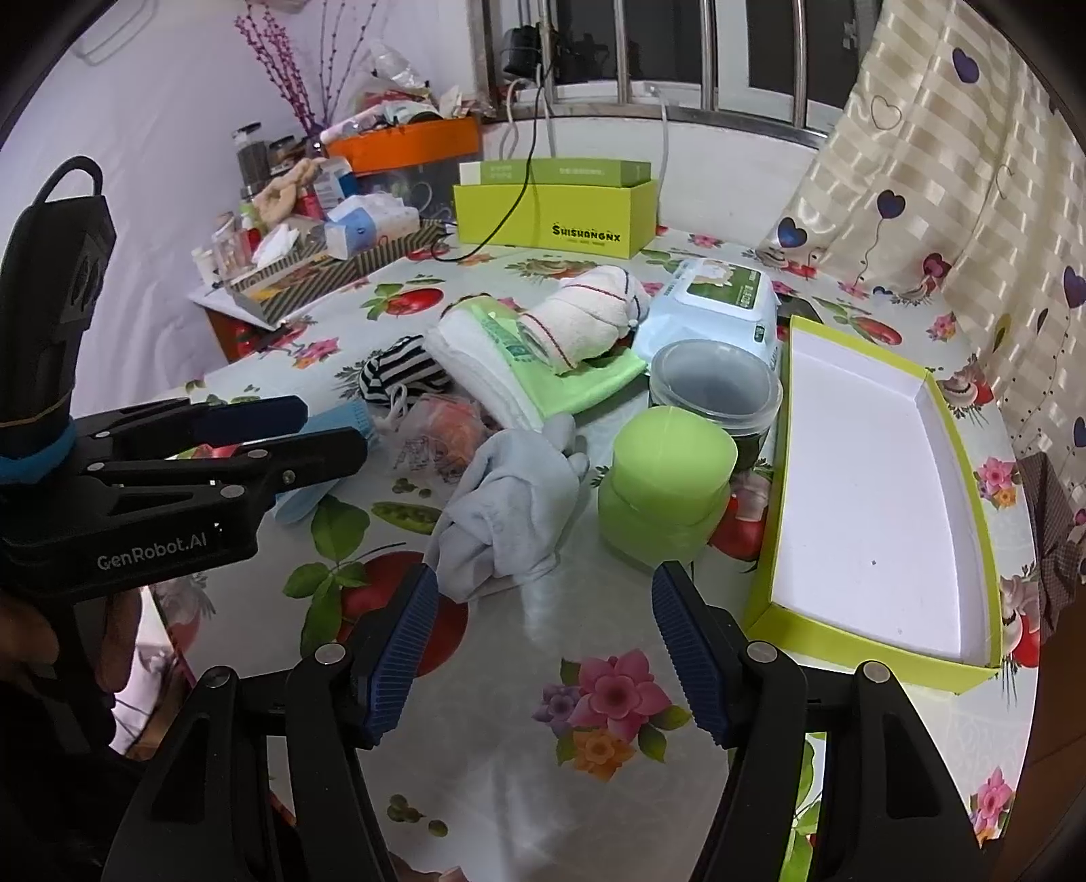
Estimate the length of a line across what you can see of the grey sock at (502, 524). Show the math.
Actual size ≈ 8.2 cm
Edges: (476, 599), (536, 431)
Size in the image = √((536 − 476)² + (599 − 431)²) = 178 px
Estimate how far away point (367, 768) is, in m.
0.125
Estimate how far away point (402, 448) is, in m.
0.244
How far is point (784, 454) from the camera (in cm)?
19.2
